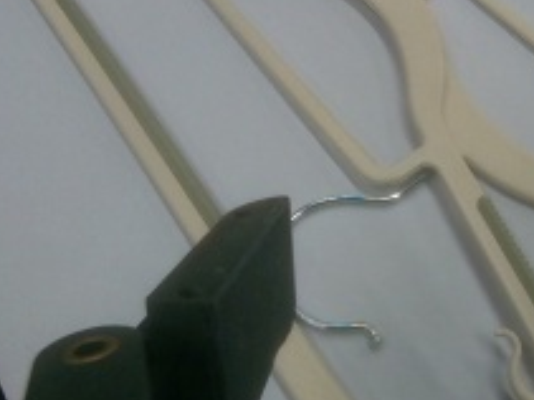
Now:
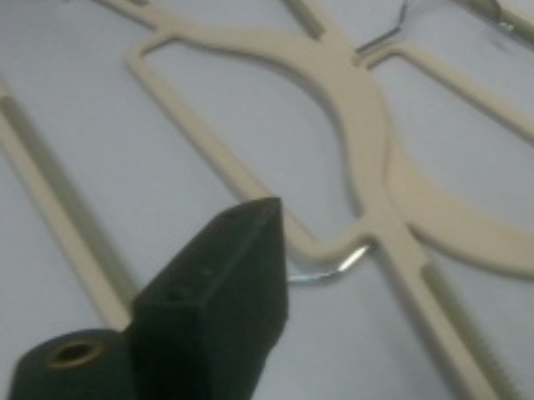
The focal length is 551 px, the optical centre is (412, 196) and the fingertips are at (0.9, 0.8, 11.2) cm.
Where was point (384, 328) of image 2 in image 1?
[441, 251]
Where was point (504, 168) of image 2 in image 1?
out of view
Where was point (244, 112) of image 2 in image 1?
[303, 30]
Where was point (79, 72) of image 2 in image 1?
out of view
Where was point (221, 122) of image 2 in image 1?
[280, 38]
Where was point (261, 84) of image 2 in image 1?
[318, 2]
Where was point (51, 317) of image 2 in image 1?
[132, 228]
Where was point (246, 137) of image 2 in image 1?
[306, 56]
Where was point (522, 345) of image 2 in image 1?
out of view
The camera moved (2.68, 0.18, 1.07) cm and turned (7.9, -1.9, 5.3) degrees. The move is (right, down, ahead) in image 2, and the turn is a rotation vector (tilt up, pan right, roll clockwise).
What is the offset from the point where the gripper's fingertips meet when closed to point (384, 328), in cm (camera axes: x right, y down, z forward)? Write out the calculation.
In image 1: (441, 251)
Lens distortion: small
Corrected for the turn = (441, 251) rotated by (-7.9, 1.9, -5.3) degrees = (469, 326)
Shift in x = 469 - 384 = 85 px
Pixels from centre = 469 - 412 = 57 px
Depth = (focal length * move right - pixels from centre * move ahead) / shift = (551 * 2.68 - 57 * 1.07) / 85 = (1476.68 - 60.99) / 85 = 1415.69 / 85 = 16.7 cm
Right of the camera = (x - centre x) * depth / focal length = (384 - 412) * 16.7 / 551 = -0.8 cm
Down from the camera = (y - centre y) * depth / focal length = (328 - 196) * 16.7 / 551 = 4.0 cm
From the fingertips = (right, down, depth) - fingertips = (-0.8, 4.0, 16.7) - (0.9, 0.8, 11.2) = (-1.7, 3.2, 5.5) cm
Between the fingers? no
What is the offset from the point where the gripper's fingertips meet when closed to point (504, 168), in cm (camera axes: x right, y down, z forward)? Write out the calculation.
In image 1: out of view, so can't triangulate
Depth ≈ 20.7 cm
Right of the camera = (x - centre x) * depth / focal length = (504 - 412) * 20.7 / 551 = 3.5 cm
Down from the camera = (y - centre y) * depth / focal length = (168 - 196) * 20.7 / 551 = -1.1 cm
From the fingertips = (right, down, depth) - fingertips = (3.5, -1.1, 20.7) - (0.9, 0.8, 11.2) = (2.6, -1.9, 9.5) cm
Between the fingers? no
